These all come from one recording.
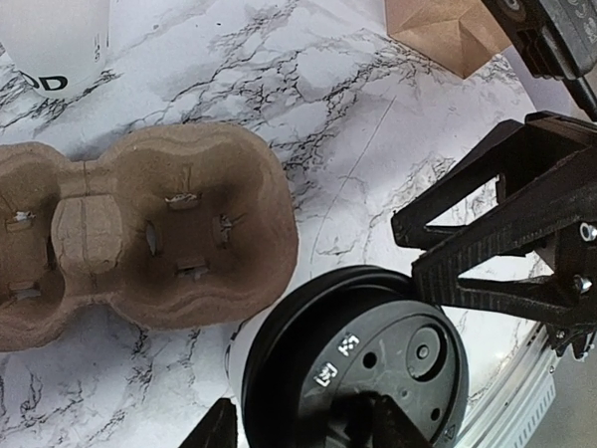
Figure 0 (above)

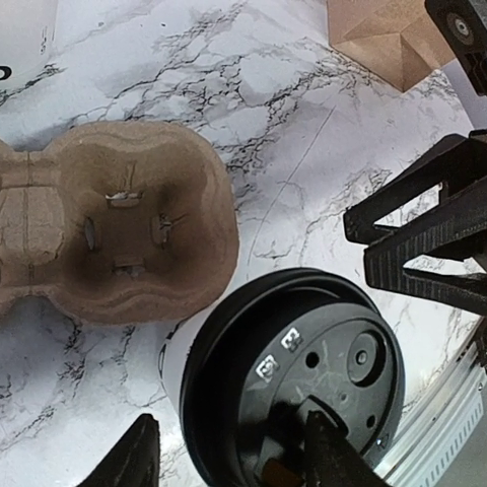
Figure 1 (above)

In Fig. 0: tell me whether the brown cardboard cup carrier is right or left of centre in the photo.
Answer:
left
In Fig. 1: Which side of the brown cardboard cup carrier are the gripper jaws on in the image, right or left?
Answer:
right
